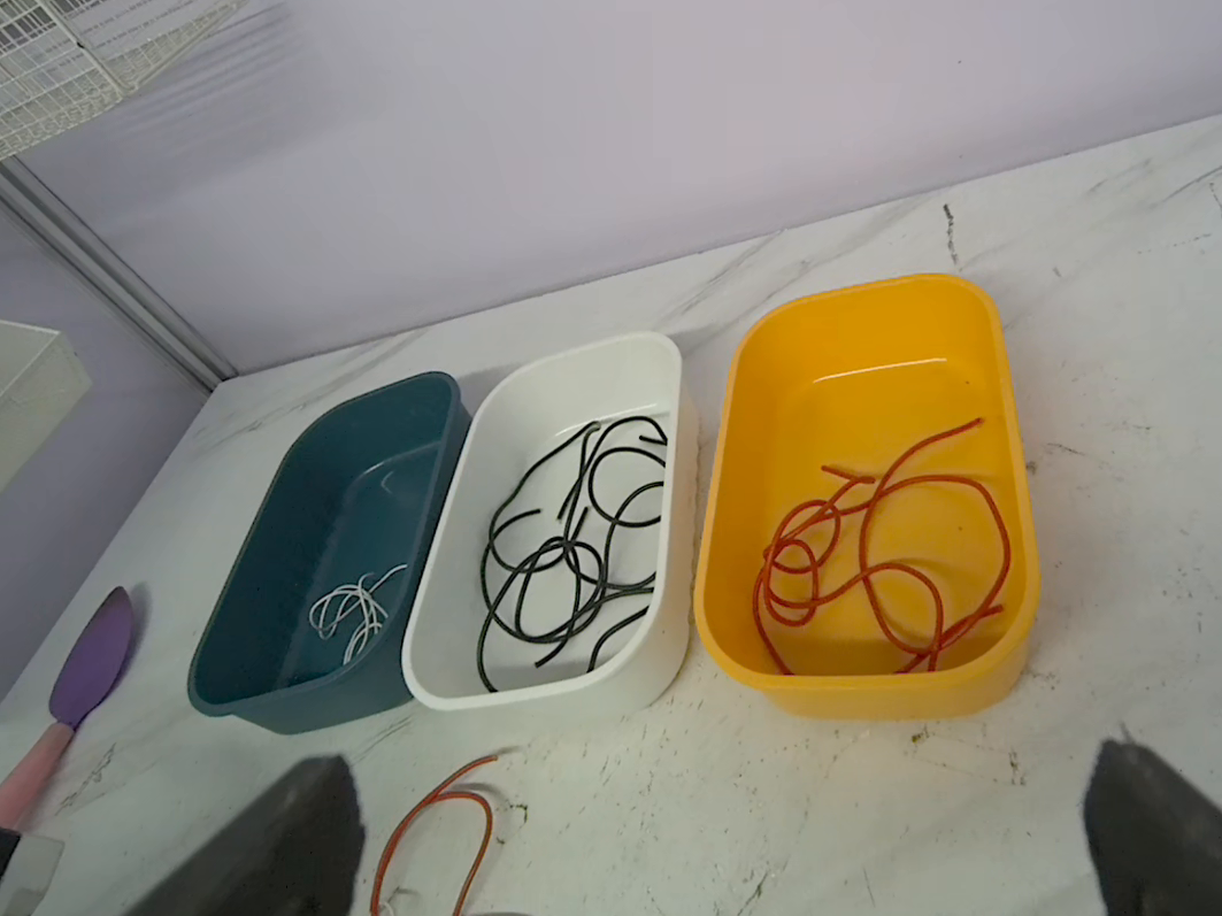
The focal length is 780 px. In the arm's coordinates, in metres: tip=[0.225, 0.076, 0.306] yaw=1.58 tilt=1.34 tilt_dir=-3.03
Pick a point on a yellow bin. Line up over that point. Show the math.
Yellow bin: pixel (868, 366)
Where the gripper would land: below the image
Gap right in the image ≈ 0.003 m
Gap up in the image ≈ 0.347 m
Image right, in the arm's axes = (cos(yaw), sin(yaw)) = (cos(1.58), sin(1.58)) = (-0.009, 1.000)
Image up, in the arm's axes = (-sin(yaw), cos(yaw)) = (-1.000, -0.009)
Move = gap right × image right + gap up × image up = 0.003 × (-0.009, 1.000) + 0.347 × (-1.000, -0.009) = (-0.347, 0.000) m
Goal = tip + move = (0.225, 0.076) + (-0.347, 0.000) = (-0.122, 0.076) m
Distance to move = √((-0.347)² + 0.000²) = 0.347 m
Lined up before the move (within 0.02 m)? 0.347 ≥ 0.02, so no
